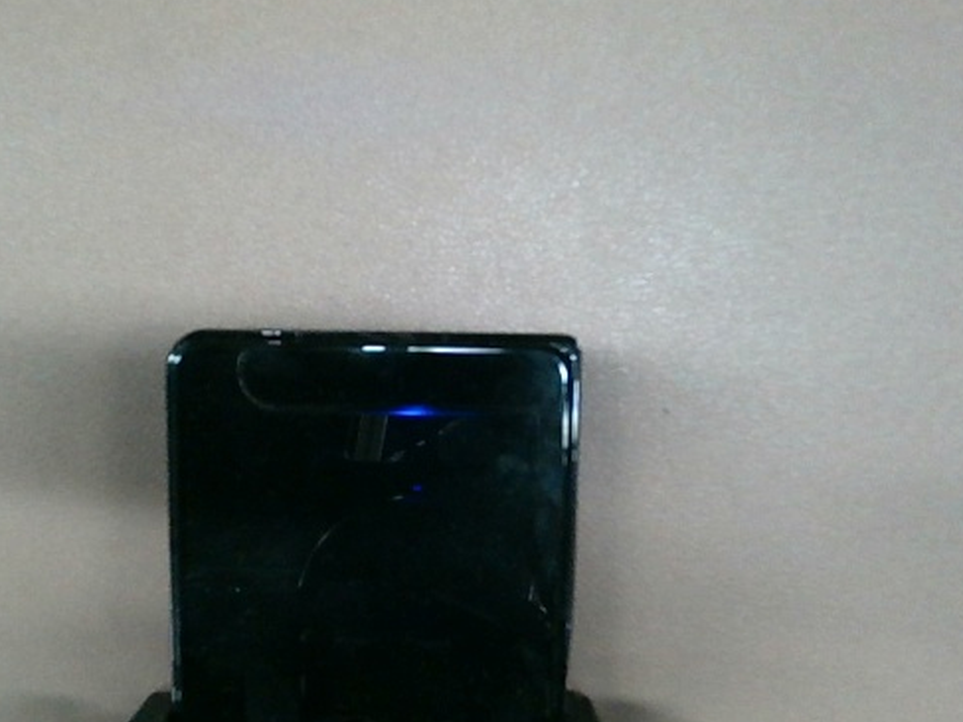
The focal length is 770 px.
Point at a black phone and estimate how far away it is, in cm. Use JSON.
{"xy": [374, 483], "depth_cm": 13.1}
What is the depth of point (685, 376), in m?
0.14
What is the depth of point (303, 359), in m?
0.13
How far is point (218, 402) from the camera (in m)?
0.13
